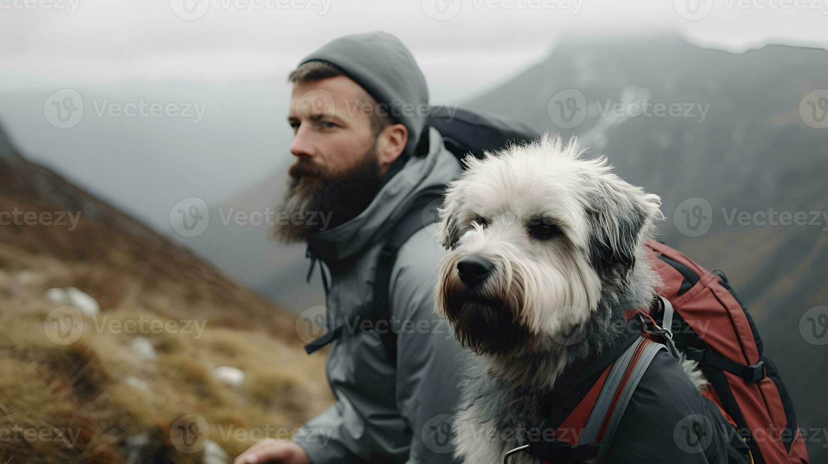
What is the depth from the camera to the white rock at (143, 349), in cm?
439.5
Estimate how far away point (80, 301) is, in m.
4.484
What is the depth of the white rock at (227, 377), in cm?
450.8
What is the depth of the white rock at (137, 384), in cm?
407.4
